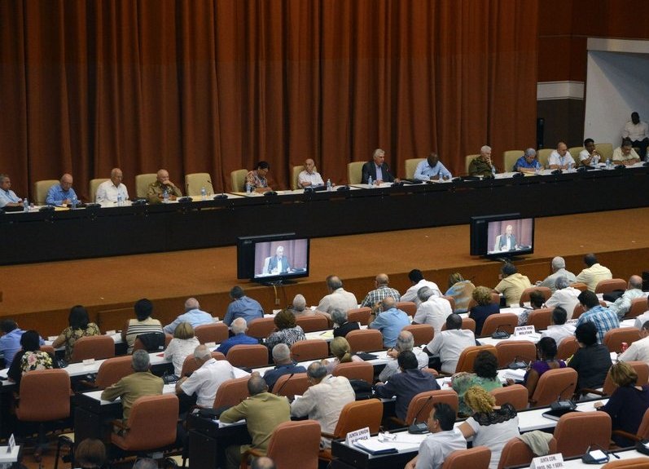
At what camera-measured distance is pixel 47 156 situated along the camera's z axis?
53.8ft

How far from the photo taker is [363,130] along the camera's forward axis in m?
18.9

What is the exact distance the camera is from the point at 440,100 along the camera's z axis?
19.6 meters

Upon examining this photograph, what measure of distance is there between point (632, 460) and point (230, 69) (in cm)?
1234

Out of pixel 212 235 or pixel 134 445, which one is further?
pixel 212 235

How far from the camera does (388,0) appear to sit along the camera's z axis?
18.8 m

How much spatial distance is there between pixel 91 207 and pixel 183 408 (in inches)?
220

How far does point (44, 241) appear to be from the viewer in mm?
13594

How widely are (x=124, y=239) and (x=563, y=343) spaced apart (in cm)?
642

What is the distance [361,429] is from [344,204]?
8684 millimetres

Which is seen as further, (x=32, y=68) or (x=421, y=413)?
(x=32, y=68)

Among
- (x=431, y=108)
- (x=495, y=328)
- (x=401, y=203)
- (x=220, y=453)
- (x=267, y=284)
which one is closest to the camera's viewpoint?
(x=220, y=453)

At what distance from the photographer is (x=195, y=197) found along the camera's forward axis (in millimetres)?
14812

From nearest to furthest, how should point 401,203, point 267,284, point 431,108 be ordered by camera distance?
point 267,284
point 401,203
point 431,108

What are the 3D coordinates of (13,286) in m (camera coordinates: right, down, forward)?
(-3.42, 0.57, 12.58)

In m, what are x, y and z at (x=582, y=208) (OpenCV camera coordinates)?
(3.96, -0.40, 17.58)

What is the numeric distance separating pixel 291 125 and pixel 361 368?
1010cm

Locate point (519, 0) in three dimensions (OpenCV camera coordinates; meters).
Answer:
(3.41, -4.10, 20.09)

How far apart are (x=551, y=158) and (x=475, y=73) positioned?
2548 mm

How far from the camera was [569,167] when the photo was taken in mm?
17844

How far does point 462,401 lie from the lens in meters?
8.00

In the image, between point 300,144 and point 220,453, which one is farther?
point 300,144

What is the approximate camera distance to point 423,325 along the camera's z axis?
10.2 metres
